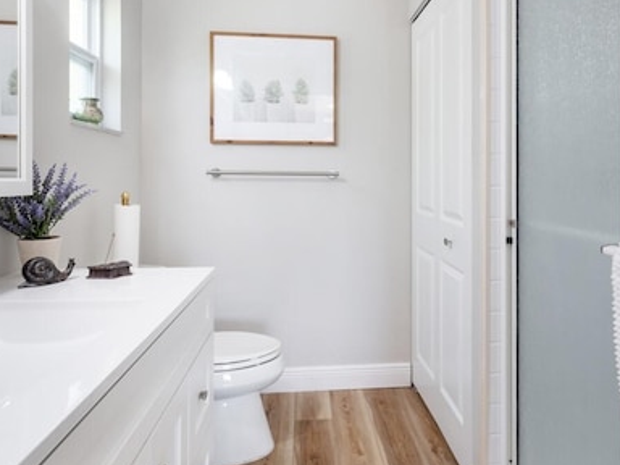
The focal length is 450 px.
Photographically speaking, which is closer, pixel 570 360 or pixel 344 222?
pixel 570 360

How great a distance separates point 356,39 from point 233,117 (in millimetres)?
791

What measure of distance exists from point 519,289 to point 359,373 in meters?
1.36

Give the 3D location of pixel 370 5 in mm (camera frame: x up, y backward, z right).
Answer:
(1252, -2346, 339)

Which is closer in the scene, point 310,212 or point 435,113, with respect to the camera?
point 435,113

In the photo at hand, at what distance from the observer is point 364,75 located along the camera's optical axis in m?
2.39

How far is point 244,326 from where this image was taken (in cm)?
249

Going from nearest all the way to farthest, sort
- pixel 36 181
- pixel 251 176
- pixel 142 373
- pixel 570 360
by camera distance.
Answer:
pixel 142 373
pixel 570 360
pixel 36 181
pixel 251 176

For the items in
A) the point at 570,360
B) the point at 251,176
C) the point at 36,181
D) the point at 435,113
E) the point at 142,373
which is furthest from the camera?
the point at 251,176

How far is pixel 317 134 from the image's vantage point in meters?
2.40

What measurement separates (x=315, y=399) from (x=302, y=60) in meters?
1.80

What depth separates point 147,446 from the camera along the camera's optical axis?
92 centimetres

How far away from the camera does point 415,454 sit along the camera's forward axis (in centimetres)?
193

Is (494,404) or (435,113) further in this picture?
(435,113)

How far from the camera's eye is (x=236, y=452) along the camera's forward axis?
1.93 metres

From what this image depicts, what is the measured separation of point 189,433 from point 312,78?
179cm

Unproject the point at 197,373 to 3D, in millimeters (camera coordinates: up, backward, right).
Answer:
(-387, -1322, -304)

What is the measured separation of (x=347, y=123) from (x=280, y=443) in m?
1.59

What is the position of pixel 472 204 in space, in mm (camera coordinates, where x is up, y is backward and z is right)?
(104, -1540, 583)

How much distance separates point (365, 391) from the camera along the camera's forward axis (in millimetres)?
2503

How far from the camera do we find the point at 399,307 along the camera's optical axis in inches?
99.1

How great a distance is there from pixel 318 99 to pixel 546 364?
1.71m

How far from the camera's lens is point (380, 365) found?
253 centimetres
